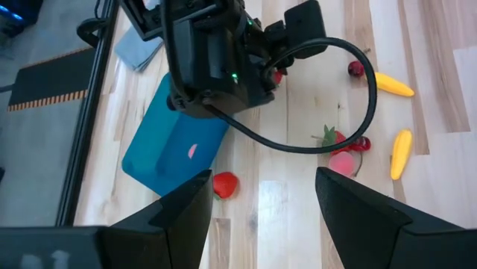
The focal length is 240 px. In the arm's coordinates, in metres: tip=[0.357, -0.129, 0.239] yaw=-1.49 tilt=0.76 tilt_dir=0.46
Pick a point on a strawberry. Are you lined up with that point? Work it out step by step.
Strawberry: pixel (226, 180)
Spot straight below the gripper: (311, 209)
Error right in the picture ≈ -0.118 m
Error up in the picture ≈ 0.045 m
Picture right, in the arm's axes = (cos(yaw), sin(yaw)) = (cos(-1.49), sin(-1.49)) = (0.081, -0.997)
Picture up, in the arm's axes = (-sin(yaw), cos(yaw)) = (0.997, 0.081)
Move = error right × picture right + error up × picture up = -0.118 × (0.081, -0.997) + 0.045 × (0.997, 0.081) = (0.035, 0.121) m
New position = tip + move = (0.357, -0.129) + (0.035, 0.121) = (0.392, -0.008) m
Distance to move = √(0.035² + 0.121²) = 0.126 m
Lined up (within 0.02 m)? 0.126 ≥ 0.02, so no
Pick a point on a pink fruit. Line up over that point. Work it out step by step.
Pink fruit: pixel (340, 164)
Spot straight below the gripper: (311, 209)
Error right in the picture ≈ 0.043 m
Error up in the picture ≈ 0.053 m
Picture right, in the arm's axes = (cos(yaw), sin(yaw)) = (cos(-1.49), sin(-1.49)) = (0.081, -0.997)
Picture up, in the arm's axes = (-sin(yaw), cos(yaw)) = (0.997, 0.081)
Move = error right × picture right + error up × picture up = 0.043 × (0.081, -0.997) + 0.053 × (0.997, 0.081) = (0.056, -0.039) m
New position = tip + move = (0.357, -0.129) + (0.056, -0.039) = (0.413, -0.168) m
Distance to move = √(0.056² + (-0.039)²) = 0.068 m
Lined up before the move (within 0.02 m)? 0.068 ≥ 0.02, so no
